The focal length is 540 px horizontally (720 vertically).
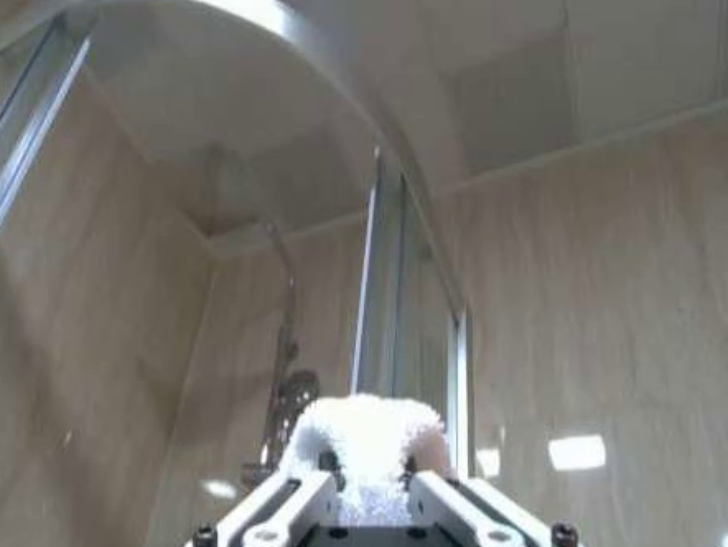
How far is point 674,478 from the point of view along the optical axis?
97.7 centimetres

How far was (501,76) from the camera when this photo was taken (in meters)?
1.316

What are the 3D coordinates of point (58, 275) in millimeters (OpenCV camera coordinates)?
(-746, 4, 1264)

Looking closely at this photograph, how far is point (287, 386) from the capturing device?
1.431m

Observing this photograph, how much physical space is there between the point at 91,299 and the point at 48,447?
0.993ft

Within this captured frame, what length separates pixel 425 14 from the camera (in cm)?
124.0

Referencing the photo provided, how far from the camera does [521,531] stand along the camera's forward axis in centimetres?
14.7

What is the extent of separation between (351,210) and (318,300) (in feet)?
0.750

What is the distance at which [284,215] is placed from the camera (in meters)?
1.642

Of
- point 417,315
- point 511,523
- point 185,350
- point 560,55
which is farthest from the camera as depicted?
point 185,350

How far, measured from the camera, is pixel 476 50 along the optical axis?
128.3 cm

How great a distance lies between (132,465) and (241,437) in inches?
11.50

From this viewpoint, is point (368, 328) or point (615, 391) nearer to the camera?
point (368, 328)

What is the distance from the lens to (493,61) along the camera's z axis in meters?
1.295

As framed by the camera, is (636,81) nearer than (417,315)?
No

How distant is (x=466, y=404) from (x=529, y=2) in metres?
0.677

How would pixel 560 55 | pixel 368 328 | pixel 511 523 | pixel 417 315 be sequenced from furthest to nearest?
pixel 560 55
pixel 417 315
pixel 368 328
pixel 511 523

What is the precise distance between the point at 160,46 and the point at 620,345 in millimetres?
1200

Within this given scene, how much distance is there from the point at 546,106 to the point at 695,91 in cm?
33.2

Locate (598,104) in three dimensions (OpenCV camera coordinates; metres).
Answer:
(0.569, -0.307, 1.335)

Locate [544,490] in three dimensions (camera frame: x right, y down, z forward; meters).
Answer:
(0.354, 0.320, 1.061)

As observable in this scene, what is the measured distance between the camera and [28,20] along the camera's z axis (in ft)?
3.193

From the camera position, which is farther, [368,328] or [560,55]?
[560,55]
